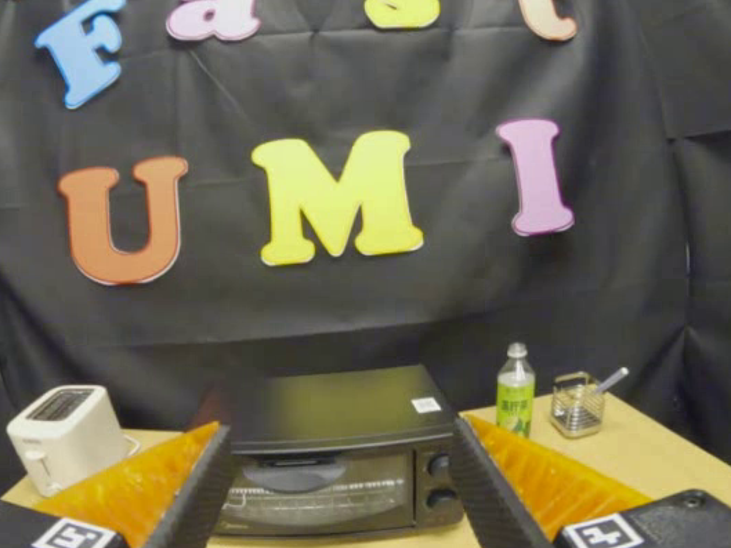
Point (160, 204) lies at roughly 90 cm from the camera.
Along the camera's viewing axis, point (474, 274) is 96 cm out.
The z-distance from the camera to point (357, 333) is 93 cm.
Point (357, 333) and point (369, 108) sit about 57 cm from each other.
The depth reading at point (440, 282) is 95 cm.
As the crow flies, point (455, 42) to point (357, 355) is 88 cm.
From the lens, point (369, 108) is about 96 cm away.
